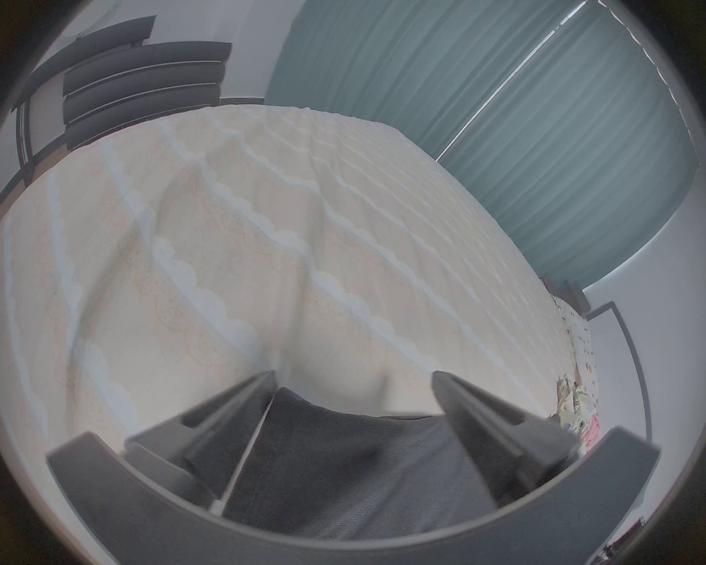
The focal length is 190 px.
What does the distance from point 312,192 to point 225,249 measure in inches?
4.68

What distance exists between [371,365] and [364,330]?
0.087ft

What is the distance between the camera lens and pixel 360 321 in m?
0.147

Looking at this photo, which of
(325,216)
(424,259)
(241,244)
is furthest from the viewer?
(424,259)

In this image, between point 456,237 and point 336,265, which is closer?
point 336,265

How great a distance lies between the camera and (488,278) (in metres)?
0.342

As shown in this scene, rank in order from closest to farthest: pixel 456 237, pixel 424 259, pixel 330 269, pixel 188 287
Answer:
pixel 188 287 → pixel 330 269 → pixel 424 259 → pixel 456 237

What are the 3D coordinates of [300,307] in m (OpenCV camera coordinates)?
(-0.034, 0.017, 0.127)

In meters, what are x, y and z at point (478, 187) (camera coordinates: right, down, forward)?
(0.917, -0.683, 1.128)

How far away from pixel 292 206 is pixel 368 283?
105mm

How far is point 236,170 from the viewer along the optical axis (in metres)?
0.169

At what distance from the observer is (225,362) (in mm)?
89

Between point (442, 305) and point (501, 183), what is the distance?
1.446 metres

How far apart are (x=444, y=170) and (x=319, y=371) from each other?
1.047 metres

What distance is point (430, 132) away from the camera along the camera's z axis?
106.7 cm

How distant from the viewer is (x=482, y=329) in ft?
0.764

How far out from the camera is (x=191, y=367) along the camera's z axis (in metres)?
0.078

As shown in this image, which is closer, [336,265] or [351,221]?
[336,265]

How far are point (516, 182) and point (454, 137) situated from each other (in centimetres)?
53.6

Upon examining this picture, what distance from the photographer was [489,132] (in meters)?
0.875

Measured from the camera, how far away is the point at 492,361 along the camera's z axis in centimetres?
21.0

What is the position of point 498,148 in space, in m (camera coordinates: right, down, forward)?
(0.981, -0.895, 0.907)

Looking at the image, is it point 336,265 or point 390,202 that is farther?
point 390,202
